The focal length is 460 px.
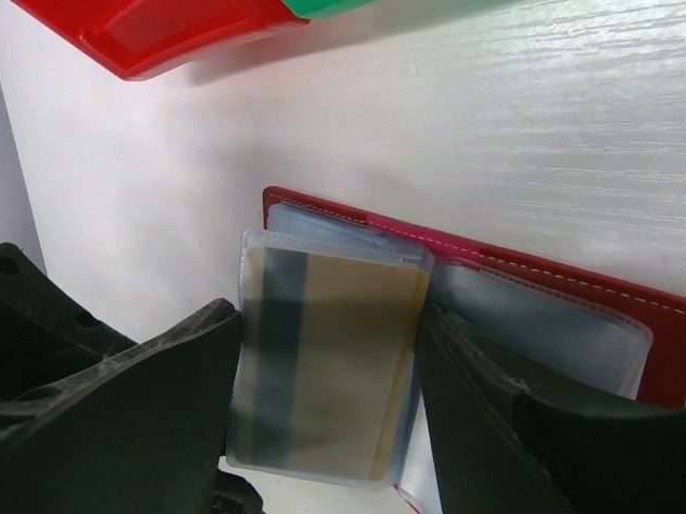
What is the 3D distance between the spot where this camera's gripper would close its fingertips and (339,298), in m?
0.007

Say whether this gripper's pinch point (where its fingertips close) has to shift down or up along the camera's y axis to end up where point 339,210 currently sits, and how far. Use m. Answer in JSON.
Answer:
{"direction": "up", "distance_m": 0.035}

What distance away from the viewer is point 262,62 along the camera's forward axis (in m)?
0.182

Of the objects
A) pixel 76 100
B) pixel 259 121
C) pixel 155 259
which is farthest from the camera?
pixel 76 100

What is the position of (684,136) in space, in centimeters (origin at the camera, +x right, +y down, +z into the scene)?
(7.1, -2.5, 9.6)

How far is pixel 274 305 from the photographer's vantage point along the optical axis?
14.6 cm

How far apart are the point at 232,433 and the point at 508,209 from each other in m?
0.116

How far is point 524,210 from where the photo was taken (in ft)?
0.406

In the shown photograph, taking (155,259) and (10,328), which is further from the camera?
(155,259)

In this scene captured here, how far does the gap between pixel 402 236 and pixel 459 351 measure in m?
0.059

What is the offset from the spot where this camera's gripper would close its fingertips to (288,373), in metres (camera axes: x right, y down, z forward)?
(-0.013, 0.021, 0.004)

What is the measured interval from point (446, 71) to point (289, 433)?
0.415 ft

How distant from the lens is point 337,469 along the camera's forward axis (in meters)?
0.164

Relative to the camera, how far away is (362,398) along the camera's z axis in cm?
15.5

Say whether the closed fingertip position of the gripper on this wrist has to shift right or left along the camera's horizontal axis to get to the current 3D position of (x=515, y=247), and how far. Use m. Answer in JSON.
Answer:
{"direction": "right", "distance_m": 0.053}

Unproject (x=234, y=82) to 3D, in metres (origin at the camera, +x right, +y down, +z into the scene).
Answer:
(-0.047, -0.076, 0.199)

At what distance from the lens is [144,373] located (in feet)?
0.274

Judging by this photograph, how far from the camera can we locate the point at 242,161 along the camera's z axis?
20.8cm

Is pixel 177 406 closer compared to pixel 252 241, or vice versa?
pixel 177 406

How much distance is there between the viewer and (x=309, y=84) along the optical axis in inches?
6.59

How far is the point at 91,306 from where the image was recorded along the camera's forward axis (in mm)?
455

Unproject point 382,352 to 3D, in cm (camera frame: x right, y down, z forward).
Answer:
(1.3, 3.1, 15.0)

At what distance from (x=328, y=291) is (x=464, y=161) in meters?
0.056

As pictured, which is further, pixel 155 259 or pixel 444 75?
pixel 155 259

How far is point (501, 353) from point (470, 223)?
0.050 m

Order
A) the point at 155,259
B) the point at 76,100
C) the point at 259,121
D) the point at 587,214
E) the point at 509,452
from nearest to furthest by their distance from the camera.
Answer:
the point at 509,452
the point at 587,214
the point at 259,121
the point at 155,259
the point at 76,100
